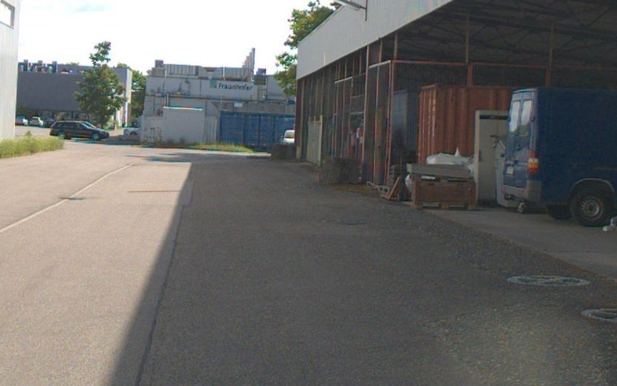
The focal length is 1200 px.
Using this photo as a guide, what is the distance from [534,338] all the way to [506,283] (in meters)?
3.43

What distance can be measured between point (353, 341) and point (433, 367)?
1.02 m

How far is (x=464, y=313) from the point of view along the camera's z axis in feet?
34.4

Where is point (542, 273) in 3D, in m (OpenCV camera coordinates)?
(2.56, 0.84, 13.66)

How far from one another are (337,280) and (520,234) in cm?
687

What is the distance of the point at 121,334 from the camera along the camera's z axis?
8.87m

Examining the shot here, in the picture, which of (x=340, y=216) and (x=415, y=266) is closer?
(x=415, y=266)

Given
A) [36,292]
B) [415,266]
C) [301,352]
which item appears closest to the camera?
[301,352]

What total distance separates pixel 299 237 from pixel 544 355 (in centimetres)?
879

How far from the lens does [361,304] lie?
1083cm

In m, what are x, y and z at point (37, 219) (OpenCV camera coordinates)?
(-4.46, 0.43, 19.52)

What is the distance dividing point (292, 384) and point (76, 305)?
136 inches

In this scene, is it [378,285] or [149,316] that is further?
[378,285]

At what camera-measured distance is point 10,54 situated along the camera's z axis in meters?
57.5

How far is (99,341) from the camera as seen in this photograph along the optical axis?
848 centimetres

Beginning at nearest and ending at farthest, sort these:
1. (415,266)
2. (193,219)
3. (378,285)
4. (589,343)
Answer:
(589,343) < (378,285) < (415,266) < (193,219)

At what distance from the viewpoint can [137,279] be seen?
1194 centimetres

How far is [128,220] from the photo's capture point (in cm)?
1946

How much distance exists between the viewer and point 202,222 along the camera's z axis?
1914 cm

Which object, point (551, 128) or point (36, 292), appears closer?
point (36, 292)

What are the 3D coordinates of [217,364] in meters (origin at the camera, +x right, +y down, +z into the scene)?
(-0.59, 1.06, 7.83)

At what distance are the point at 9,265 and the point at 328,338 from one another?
201 inches

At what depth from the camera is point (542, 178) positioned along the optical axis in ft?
69.8
